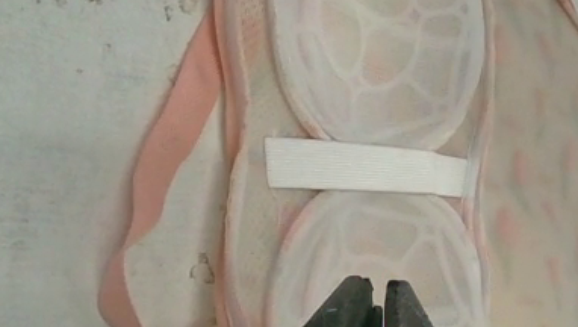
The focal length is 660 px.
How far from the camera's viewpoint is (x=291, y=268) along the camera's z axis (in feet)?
0.990

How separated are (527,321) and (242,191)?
0.739 ft

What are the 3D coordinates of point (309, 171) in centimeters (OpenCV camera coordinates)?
(1.0, 0.4, 30.7)

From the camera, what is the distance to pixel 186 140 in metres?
0.282

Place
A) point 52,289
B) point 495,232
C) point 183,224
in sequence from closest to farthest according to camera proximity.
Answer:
1. point 52,289
2. point 183,224
3. point 495,232

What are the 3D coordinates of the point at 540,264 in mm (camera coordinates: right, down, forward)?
(175, 70, 432)

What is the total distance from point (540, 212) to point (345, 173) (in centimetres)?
19.8

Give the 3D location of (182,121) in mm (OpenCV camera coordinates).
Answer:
(-42, -16, 282)

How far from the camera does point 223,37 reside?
0.289m

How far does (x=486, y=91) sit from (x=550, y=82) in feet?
0.379

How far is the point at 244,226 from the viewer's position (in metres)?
0.292

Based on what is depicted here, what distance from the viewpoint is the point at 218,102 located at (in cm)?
29.4

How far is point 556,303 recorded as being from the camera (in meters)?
0.433

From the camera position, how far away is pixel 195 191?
28.3 centimetres

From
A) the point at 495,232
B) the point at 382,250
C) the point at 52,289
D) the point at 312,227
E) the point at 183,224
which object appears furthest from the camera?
the point at 495,232

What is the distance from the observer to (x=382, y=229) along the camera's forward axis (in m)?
0.333

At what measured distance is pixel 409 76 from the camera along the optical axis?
35.7cm

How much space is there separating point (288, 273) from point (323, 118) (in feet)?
0.250

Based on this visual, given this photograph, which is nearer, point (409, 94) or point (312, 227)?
point (312, 227)

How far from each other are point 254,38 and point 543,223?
260mm

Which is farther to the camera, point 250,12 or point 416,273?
point 416,273

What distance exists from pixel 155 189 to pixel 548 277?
29.3 cm

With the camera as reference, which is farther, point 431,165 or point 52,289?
point 431,165
